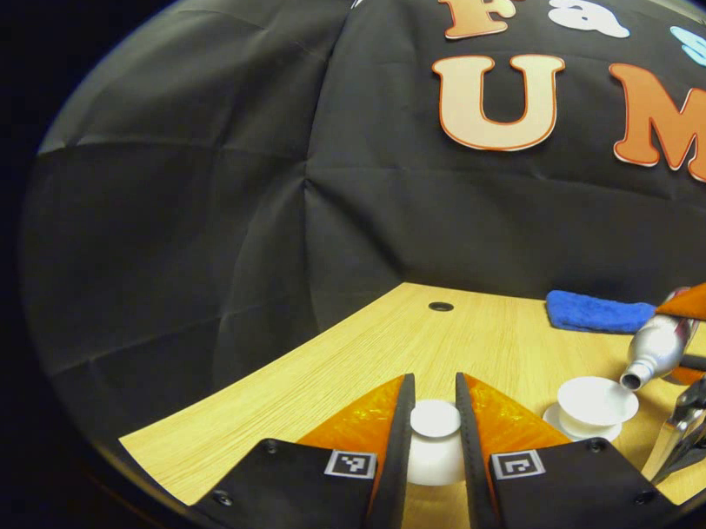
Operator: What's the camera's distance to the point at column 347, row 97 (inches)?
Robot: 25.1
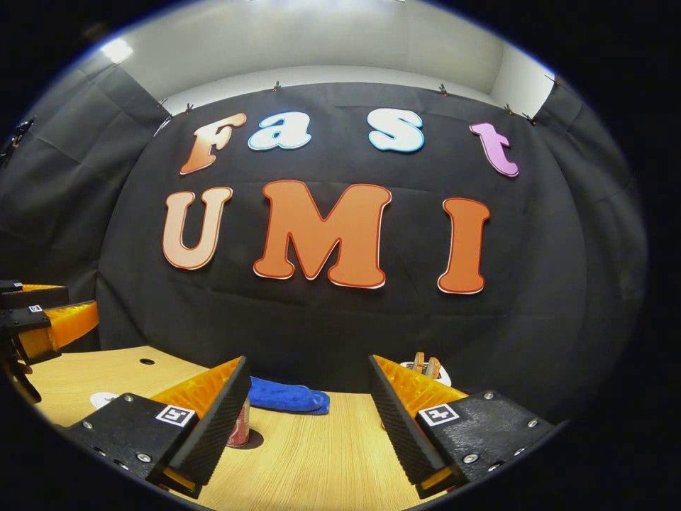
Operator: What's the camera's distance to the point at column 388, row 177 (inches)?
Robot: 22.6
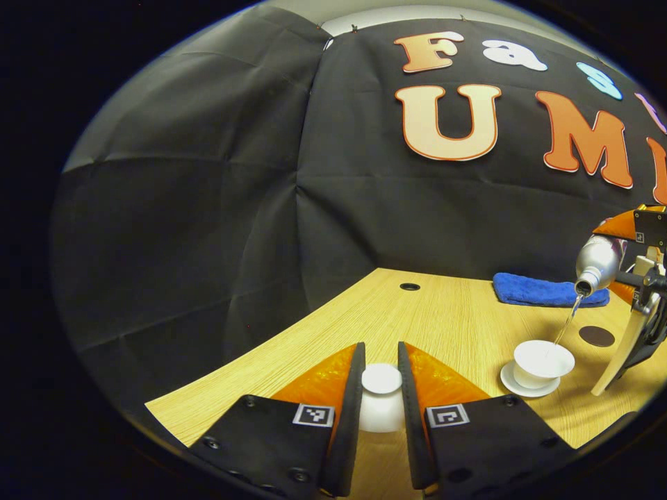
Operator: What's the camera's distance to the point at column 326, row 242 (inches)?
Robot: 28.5
